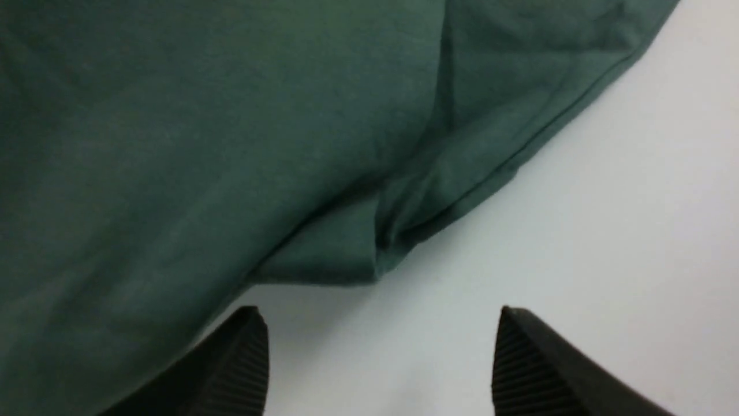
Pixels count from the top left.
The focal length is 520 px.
### In this picture, how far from the camera is the spot at pixel (x=428, y=168)?
Approximately 14.1 cm.

### Report the depth value at the spot at pixel (x=681, y=293).
Approximately 15.6 cm.

### What's the distance to the spot at pixel (x=653, y=121) from the camera position?
Approximately 14.1 cm.

### I'd like the distance from the camera to the spot at pixel (x=267, y=234).
Approximately 13.7 cm.

### Find out if the spot at pixel (x=265, y=253) is farther than 6 cm from the camera
Reply YES or NO.
YES.

